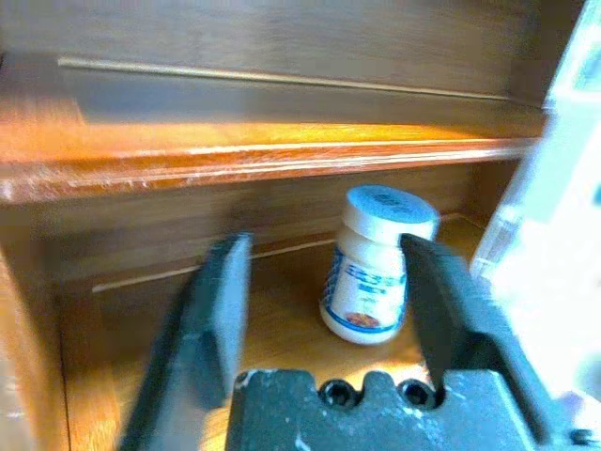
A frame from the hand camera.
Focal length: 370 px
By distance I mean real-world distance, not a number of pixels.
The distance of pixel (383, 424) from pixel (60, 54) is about 0.263 metres.
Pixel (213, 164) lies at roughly 0.138 metres from the camera.
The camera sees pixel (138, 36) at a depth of 0.235 metres.
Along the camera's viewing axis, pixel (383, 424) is 0.058 metres out.
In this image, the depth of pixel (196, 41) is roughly 0.253 metres.
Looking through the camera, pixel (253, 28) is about 0.268 metres away.
